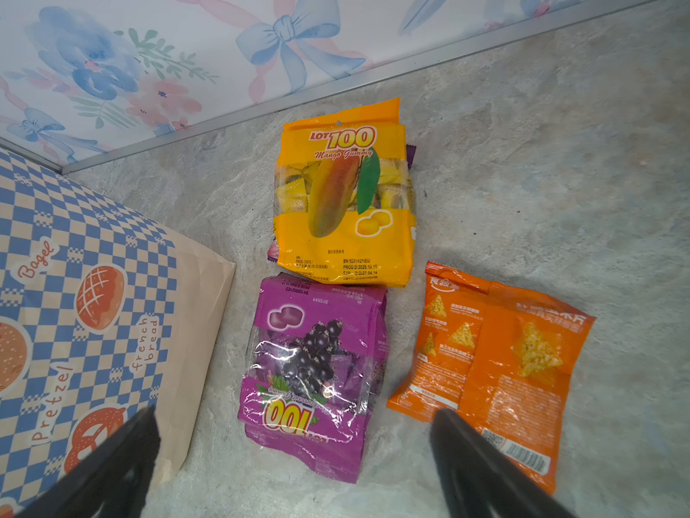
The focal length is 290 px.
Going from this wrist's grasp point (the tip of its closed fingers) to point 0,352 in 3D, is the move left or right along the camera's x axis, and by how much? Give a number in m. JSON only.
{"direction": "left", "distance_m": 0.204}

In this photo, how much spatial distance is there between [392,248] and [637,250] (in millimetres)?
203

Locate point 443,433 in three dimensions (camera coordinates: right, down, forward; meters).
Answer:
(0.030, 0.051, 0.097)

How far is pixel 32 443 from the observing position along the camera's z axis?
0.170 m

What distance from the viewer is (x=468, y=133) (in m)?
0.355

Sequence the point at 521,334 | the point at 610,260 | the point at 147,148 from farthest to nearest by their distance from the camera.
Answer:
1. the point at 147,148
2. the point at 610,260
3. the point at 521,334

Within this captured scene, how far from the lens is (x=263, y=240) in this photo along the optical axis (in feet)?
1.306

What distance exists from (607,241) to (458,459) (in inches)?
11.60

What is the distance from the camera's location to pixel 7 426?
0.509ft

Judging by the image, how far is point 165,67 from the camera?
0.403m

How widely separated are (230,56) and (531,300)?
46.2 cm

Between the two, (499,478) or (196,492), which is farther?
(196,492)

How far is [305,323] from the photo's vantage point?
11.39 inches

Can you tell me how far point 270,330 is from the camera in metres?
0.295

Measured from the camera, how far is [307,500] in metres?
0.309

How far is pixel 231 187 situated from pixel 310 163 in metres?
0.198

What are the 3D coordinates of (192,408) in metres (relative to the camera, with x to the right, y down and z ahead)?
(-0.191, 0.176, 0.336)

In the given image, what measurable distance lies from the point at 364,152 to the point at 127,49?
1.257 ft

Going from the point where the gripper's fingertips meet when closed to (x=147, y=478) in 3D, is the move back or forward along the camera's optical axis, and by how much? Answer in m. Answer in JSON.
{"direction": "back", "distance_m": 0.018}

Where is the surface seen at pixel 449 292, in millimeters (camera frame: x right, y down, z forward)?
(95, 30, 294)

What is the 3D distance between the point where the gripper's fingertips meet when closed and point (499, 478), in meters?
0.056

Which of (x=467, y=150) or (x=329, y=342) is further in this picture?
(x=467, y=150)

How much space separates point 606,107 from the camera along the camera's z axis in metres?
0.327

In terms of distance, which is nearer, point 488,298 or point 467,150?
point 488,298

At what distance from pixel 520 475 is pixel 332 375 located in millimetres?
215

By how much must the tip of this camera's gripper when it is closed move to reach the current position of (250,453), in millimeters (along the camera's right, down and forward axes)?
(-97, 168, 242)

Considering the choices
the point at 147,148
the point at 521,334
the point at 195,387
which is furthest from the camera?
the point at 147,148
